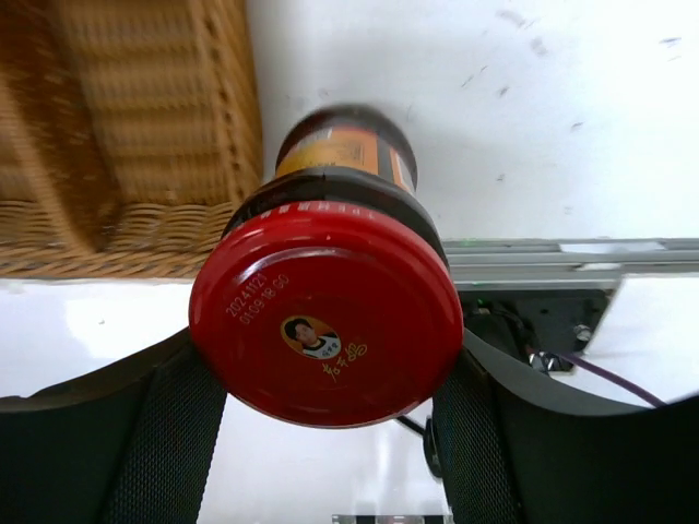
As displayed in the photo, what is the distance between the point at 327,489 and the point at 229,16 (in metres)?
0.608

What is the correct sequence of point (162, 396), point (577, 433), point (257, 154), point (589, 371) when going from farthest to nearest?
1. point (589, 371)
2. point (257, 154)
3. point (162, 396)
4. point (577, 433)

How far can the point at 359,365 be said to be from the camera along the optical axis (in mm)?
109

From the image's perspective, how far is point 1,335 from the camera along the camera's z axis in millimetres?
378

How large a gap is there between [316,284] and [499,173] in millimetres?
212

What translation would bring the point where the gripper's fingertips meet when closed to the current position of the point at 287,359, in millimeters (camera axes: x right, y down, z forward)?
(-10, 7, -40)

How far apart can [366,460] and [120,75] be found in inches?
19.32

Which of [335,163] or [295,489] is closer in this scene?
[335,163]

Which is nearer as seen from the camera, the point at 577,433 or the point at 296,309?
the point at 577,433

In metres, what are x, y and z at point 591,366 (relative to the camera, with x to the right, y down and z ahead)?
(0.222, 0.090, 0.390)

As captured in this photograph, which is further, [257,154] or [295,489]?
[295,489]

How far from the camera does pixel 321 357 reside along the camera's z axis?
109mm

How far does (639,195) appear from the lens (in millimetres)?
279

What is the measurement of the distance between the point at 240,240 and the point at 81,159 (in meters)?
0.193

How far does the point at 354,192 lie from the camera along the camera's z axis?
0.348ft

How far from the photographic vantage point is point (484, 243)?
310mm

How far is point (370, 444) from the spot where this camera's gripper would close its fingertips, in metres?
0.415

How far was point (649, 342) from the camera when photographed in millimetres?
376

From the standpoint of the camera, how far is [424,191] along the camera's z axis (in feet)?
0.917

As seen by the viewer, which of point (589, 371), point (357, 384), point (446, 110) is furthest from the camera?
point (589, 371)

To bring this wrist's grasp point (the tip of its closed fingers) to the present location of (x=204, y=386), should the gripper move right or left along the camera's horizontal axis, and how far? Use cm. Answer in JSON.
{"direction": "left", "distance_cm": 3.3}

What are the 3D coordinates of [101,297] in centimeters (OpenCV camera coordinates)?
(-20.2, 2.4, 34.5)

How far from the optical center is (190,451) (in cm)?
10.6

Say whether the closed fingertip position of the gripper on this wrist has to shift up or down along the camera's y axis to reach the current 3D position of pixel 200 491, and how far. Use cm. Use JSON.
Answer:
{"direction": "down", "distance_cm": 4.4}

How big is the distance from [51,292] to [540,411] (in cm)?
38.6

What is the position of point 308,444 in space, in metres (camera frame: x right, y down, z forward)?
(-0.050, 0.213, 0.515)

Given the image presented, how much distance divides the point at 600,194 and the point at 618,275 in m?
0.085
